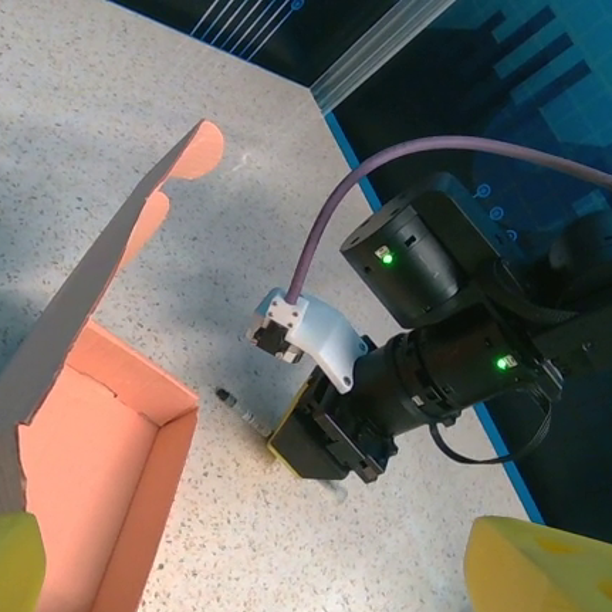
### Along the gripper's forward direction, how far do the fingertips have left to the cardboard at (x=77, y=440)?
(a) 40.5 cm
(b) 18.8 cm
b

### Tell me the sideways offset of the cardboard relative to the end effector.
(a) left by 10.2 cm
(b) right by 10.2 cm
a

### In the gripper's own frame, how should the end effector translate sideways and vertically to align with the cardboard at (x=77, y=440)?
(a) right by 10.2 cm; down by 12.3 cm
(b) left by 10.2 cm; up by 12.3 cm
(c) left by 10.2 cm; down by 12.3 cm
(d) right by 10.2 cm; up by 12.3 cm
c

